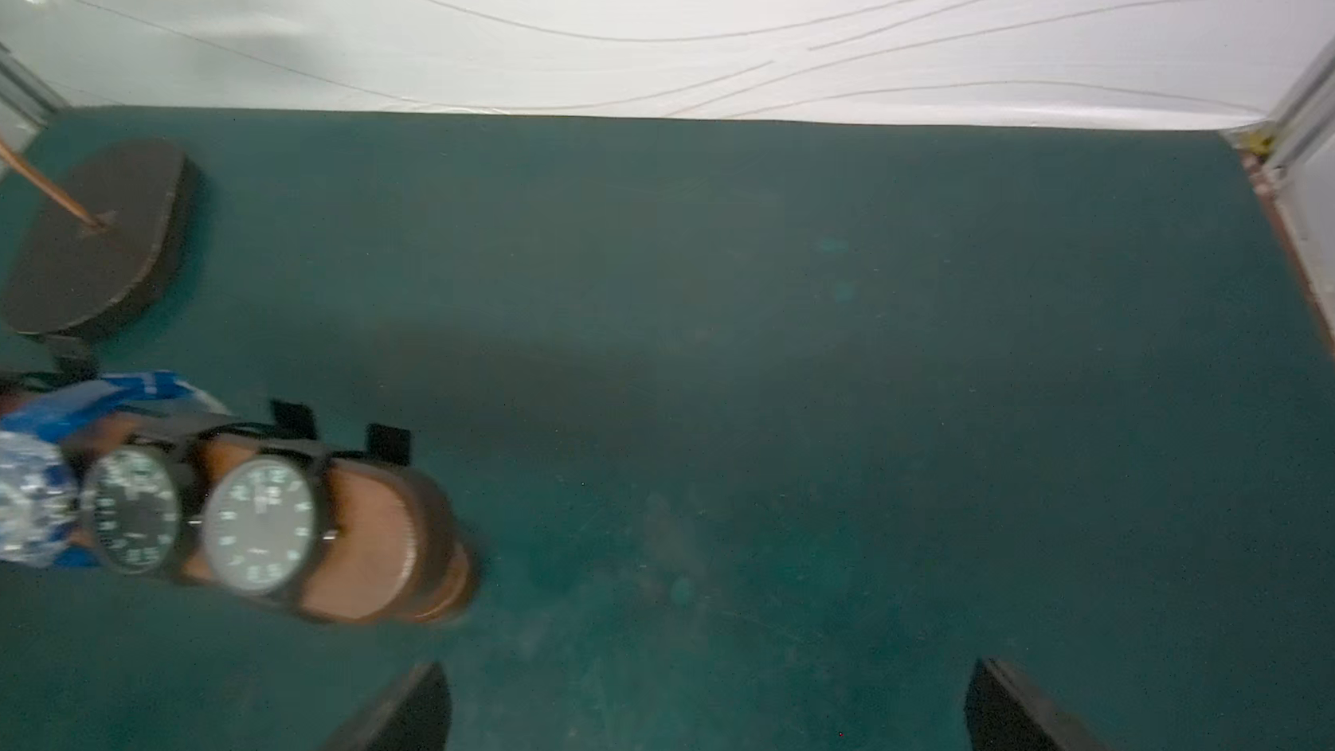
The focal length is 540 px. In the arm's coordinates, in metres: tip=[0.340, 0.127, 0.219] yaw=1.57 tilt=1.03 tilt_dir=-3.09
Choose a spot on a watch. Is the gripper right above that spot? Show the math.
Watch: at (257, 526)
Spot straight below the gripper: (741, 728)
Gap right in the picture ≈ -0.145 m
Gap up in the picture ≈ 0.046 m
Picture right, in the arm's axes = (cos(yaw), sin(yaw)) = (cos(1.57), sin(1.57)) = (0.001, 1.000)
Picture up, in the arm's axes = (-sin(yaw), cos(yaw)) = (-1.000, 0.001)
Move = gap right × picture right + gap up × picture up = -0.145 × (0.001, 1.000) + 0.046 × (-1.000, 0.001) = (-0.046, -0.145) m
New position = tip + move = (0.340, 0.127) + (-0.046, -0.145) = (0.294, -0.018) m
Distance to move = √((-0.046)² + (-0.145)²) = 0.152 m
Lined up (within 0.02 m)? 0.152 ≥ 0.02, so no
